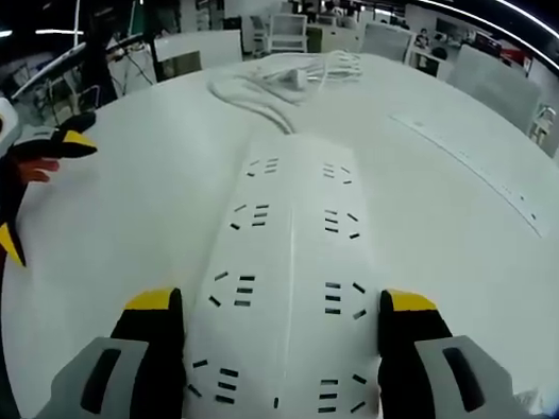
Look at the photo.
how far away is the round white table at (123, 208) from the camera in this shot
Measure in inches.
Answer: Approx. 6.6 inches.
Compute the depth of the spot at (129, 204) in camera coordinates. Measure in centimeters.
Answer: Approx. 17.2 centimeters.
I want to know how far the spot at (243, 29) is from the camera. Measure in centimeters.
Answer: Approx. 300.8 centimeters.
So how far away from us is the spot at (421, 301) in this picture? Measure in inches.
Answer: Approx. 3.7 inches.
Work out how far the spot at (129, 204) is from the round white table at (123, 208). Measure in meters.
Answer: Approx. 0.007 meters.
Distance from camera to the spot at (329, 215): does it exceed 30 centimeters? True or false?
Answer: False.
